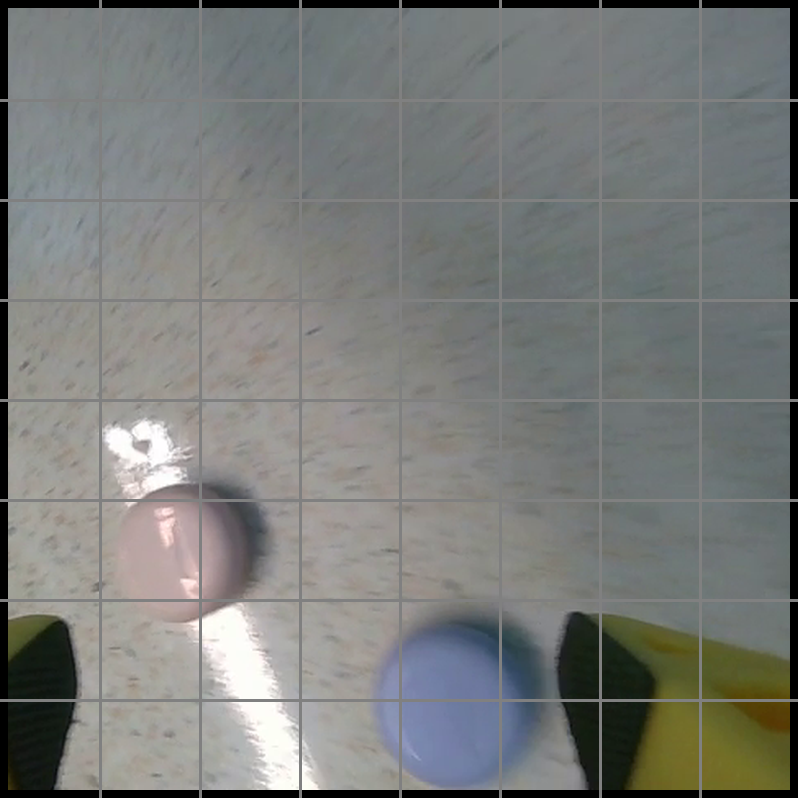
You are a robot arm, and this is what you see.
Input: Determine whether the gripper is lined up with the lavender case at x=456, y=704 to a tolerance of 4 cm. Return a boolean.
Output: False
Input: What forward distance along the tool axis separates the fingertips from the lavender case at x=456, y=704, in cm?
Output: Approx. 6.8 cm
